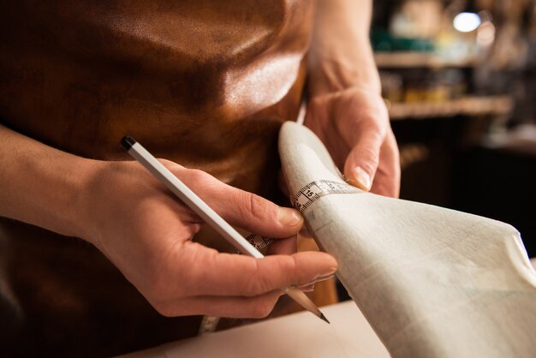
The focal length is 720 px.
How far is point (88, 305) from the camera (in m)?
0.541
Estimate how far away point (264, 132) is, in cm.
58.8
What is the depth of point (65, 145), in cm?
52.4
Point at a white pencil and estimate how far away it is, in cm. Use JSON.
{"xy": [206, 213], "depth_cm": 42.8}
